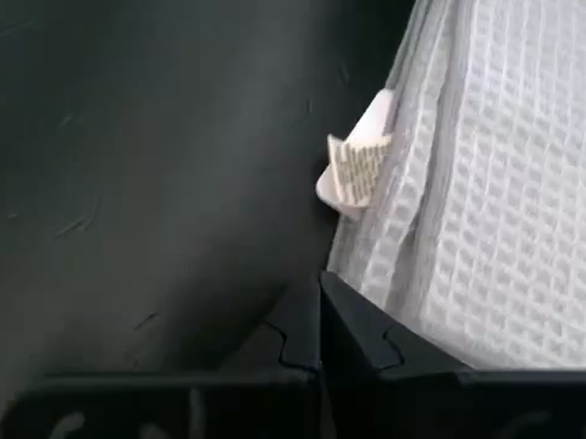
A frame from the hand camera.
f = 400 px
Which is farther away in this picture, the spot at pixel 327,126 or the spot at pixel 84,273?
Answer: The spot at pixel 327,126
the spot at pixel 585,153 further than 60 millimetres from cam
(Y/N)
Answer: Y
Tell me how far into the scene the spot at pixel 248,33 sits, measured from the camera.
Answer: Roughly 141 millimetres
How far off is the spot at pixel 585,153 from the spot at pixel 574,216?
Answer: Roughly 26 millimetres
